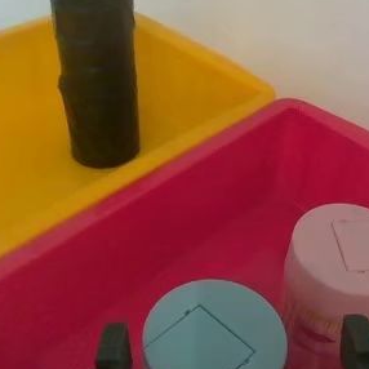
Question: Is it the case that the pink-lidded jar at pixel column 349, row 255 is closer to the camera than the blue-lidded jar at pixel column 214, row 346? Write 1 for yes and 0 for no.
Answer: 0

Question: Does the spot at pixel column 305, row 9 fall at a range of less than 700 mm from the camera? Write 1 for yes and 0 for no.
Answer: 1

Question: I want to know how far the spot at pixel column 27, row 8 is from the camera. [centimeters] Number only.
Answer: 54.9

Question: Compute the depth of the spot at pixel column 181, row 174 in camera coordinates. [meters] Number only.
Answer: 0.260

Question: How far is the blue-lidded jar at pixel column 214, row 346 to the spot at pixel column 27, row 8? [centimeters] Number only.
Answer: 48.1

